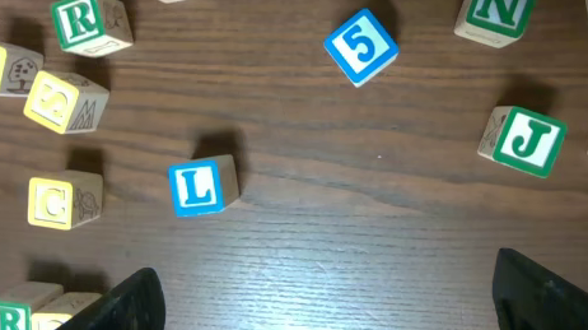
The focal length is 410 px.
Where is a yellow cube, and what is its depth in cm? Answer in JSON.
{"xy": [66, 102], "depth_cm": 24.5}
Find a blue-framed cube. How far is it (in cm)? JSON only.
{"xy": [360, 45], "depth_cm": 21.9}
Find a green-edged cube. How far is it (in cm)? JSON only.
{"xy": [92, 24], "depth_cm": 23.9}
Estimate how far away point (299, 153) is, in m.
0.259
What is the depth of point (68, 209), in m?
0.251
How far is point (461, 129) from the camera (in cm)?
24.5
